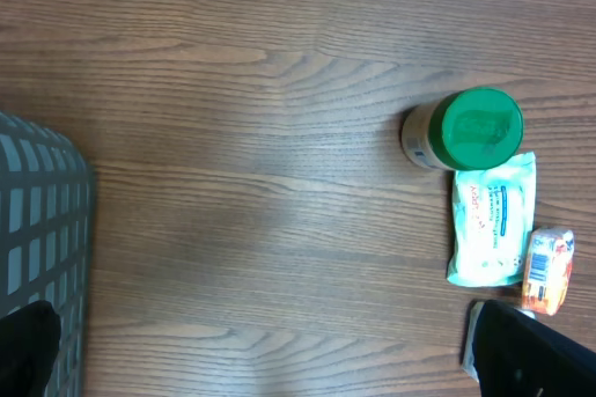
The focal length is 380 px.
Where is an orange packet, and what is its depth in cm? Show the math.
Location: (549, 263)
Edge pixels: (541, 312), (554, 228)
Apparent size = sqrt((554 - 541)^2 + (312 - 228)^2) = 85 px
True size: about 8.2 cm
Distance from the camera = focal length * true size / apparent size = 380 * 8.2 / 85 = 36.7 cm
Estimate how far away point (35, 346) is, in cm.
8.2
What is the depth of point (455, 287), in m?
0.388
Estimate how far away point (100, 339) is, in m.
0.393
